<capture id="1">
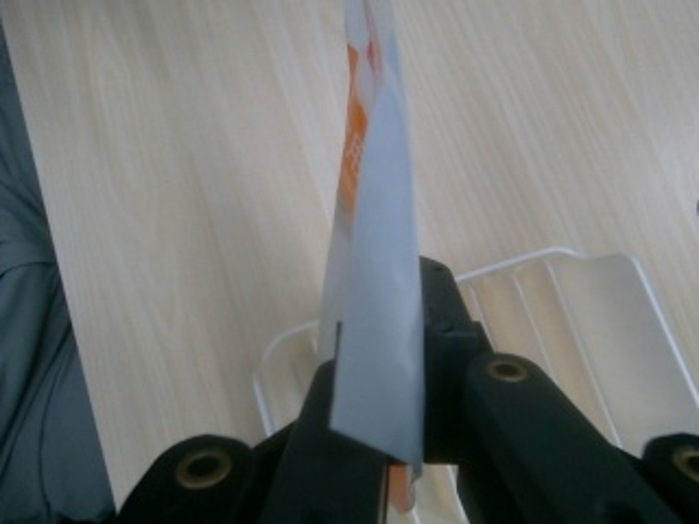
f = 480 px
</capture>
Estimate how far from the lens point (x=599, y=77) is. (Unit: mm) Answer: 414 millimetres
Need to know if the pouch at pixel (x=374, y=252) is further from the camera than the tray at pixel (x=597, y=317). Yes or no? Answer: No
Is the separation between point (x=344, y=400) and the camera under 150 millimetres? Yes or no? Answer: Yes
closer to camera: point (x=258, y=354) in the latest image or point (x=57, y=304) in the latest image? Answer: Point (x=258, y=354) in the latest image
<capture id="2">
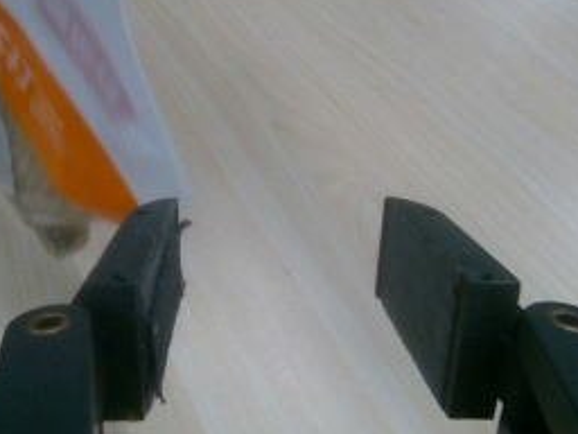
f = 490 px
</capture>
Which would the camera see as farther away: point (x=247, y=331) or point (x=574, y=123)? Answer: Point (x=574, y=123)
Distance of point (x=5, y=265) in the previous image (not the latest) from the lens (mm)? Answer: 366 millimetres
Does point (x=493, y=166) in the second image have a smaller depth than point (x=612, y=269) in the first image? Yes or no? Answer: No
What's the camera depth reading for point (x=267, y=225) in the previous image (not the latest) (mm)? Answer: 356 millimetres
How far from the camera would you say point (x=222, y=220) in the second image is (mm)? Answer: 304 millimetres
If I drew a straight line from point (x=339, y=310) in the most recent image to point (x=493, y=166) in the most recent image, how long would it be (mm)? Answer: 159 millimetres
